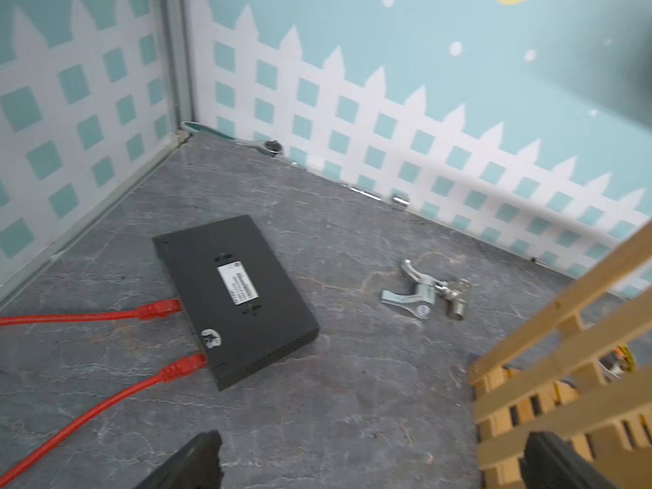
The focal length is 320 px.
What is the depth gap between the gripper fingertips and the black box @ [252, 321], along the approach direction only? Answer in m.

0.178 m

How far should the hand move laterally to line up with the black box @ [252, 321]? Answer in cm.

10.6 cm left

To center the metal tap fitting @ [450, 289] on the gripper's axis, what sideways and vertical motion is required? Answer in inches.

4.1 in right, 4.3 in down

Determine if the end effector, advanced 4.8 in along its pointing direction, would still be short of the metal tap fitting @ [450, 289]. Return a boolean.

true

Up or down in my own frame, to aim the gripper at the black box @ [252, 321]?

down

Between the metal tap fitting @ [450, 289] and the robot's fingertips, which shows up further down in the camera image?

the robot's fingertips

